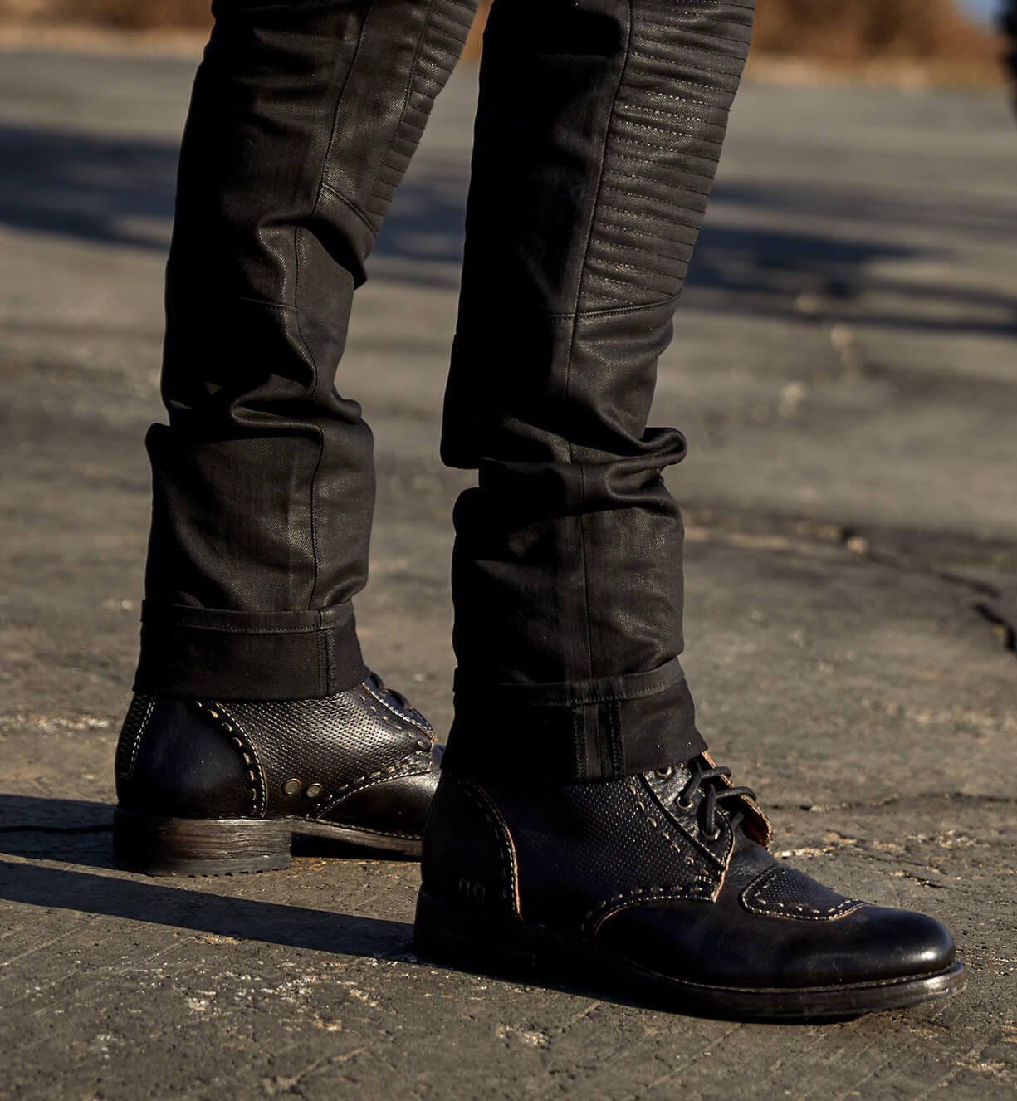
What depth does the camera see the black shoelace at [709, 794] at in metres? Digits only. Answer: 1.37
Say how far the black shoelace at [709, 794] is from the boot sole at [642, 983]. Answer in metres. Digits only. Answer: 0.11
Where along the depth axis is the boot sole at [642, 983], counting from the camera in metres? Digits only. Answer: 1.34
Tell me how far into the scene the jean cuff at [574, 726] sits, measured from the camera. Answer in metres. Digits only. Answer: 1.34
